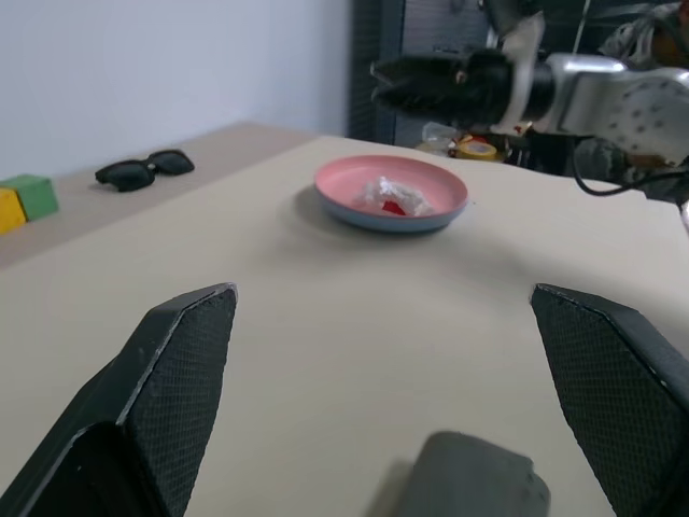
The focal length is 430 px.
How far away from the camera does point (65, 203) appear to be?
0.510 metres

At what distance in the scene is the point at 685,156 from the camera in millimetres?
313

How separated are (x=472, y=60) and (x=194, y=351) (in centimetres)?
32.9

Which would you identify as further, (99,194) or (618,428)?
(99,194)

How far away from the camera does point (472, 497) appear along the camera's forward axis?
0.185 metres

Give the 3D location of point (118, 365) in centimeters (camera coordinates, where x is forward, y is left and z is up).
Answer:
(6.4, 3.4, -1.6)

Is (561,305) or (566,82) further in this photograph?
(566,82)

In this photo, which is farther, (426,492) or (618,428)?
(426,492)

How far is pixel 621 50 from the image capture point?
88.6cm

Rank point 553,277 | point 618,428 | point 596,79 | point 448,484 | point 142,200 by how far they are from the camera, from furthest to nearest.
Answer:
point 142,200
point 553,277
point 596,79
point 448,484
point 618,428

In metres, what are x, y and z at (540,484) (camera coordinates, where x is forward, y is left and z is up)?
(0.184, -0.087, -0.098)

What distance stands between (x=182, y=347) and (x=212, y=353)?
0.047ft

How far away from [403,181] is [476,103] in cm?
25.1

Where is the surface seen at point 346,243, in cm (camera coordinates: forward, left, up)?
(44.2, -0.3, 1.7)

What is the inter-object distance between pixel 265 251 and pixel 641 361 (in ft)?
1.245

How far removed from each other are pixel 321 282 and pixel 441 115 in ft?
0.564

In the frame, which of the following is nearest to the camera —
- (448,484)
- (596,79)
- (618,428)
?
(618,428)

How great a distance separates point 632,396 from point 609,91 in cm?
34.2

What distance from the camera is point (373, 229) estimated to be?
470 mm

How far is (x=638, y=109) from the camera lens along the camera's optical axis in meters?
0.316

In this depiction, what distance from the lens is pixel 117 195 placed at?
536 mm

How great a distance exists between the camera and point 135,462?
0.059 meters

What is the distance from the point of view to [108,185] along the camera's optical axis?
564 millimetres
